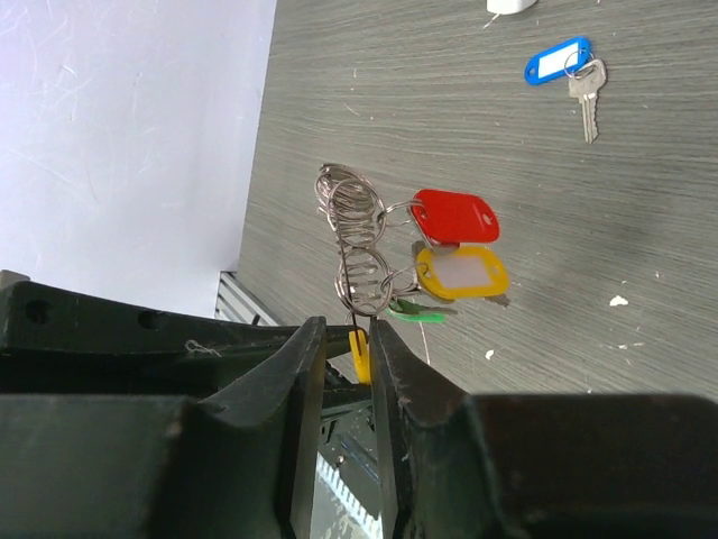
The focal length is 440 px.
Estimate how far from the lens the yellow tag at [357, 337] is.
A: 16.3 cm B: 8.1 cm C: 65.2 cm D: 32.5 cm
A
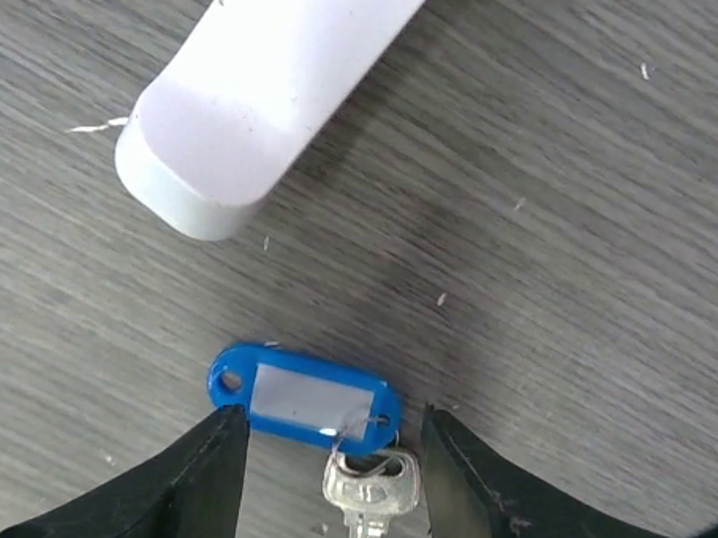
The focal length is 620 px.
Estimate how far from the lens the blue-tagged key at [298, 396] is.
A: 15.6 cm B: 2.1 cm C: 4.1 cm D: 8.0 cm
A
